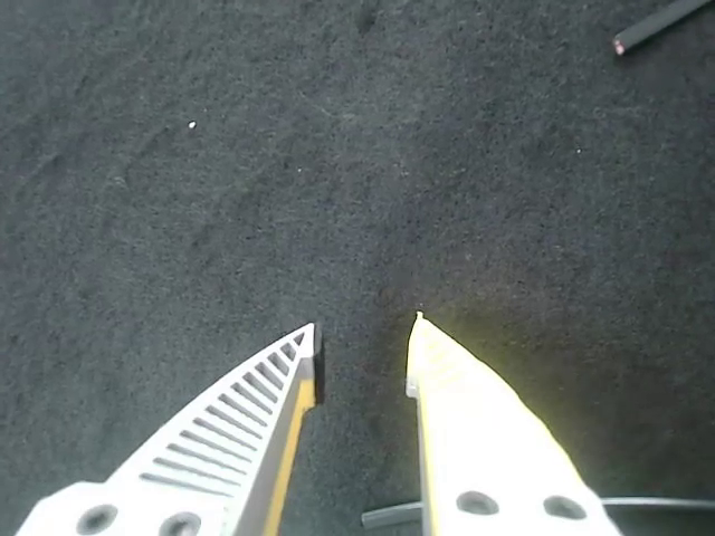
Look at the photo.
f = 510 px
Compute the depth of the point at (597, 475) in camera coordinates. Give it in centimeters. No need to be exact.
About 13 centimeters.
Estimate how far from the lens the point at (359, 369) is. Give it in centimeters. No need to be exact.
About 15 centimeters.
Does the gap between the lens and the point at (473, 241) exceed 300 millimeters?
No.
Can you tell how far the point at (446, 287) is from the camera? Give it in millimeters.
About 143 millimeters.
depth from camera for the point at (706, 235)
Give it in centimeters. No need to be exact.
About 13 centimeters.
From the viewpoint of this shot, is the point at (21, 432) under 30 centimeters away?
Yes.
